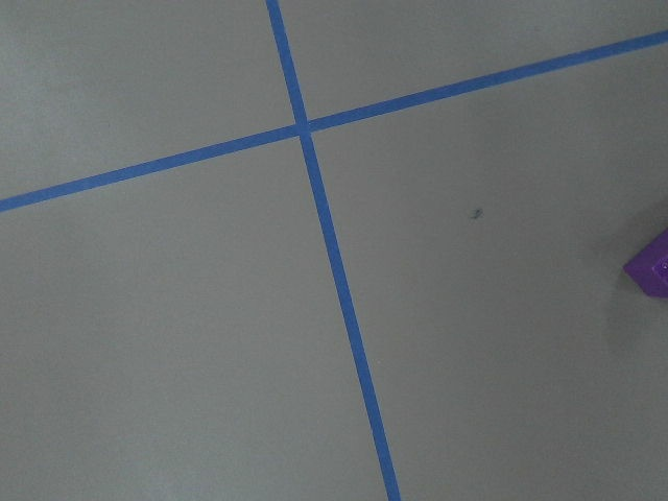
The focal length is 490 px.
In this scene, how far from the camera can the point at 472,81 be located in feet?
1.31

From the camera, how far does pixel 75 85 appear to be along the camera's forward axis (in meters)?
0.41

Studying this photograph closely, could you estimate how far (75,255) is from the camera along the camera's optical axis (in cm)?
40.8

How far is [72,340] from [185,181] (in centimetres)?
16.4

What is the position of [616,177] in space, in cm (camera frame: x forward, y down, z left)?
(39.3, -6.1, -22.9)

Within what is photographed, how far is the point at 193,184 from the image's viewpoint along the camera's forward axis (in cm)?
40.6

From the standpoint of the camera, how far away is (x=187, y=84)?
408 millimetres

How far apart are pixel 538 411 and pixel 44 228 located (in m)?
0.44

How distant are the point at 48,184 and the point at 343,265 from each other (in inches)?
10.21

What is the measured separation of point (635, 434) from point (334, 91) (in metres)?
0.37

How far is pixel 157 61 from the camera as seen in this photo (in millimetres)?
410

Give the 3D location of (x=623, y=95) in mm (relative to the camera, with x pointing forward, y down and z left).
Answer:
(395, -129, -236)

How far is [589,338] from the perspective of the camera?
39.1cm

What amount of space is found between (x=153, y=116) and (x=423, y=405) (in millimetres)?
328

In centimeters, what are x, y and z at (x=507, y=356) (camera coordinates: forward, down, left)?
(39.3, 8.3, -14.0)

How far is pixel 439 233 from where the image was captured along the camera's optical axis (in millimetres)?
397

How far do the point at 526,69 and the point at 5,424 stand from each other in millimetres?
525

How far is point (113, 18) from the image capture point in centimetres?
41.2
